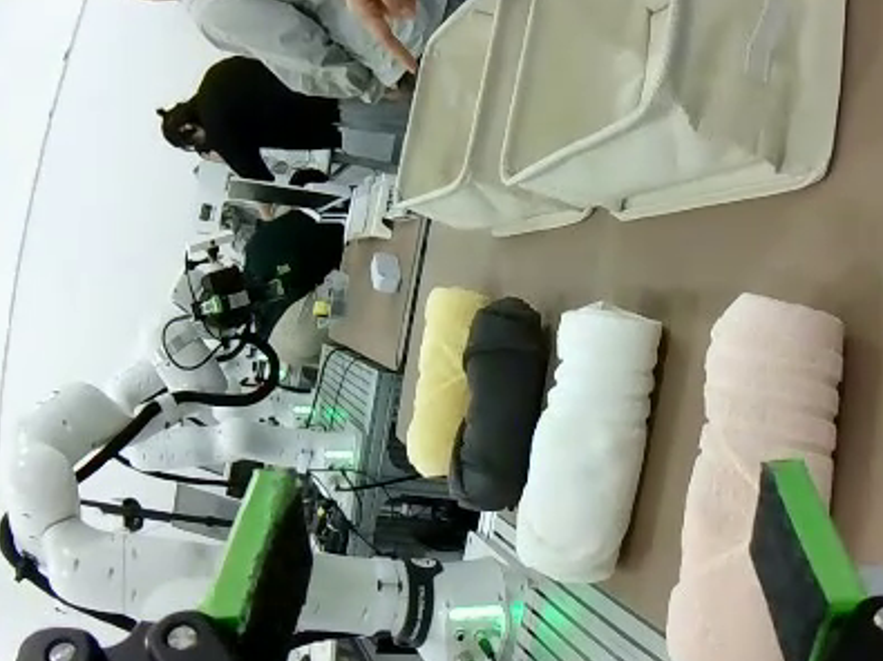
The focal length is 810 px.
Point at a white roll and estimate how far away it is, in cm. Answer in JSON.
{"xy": [586, 447], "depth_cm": 58.5}
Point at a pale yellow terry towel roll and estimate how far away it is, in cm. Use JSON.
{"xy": [439, 389], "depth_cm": 93.9}
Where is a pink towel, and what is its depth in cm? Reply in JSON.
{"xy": [776, 351], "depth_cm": 42.7}
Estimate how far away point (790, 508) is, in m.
0.12
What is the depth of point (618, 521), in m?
0.59
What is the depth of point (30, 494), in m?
0.82
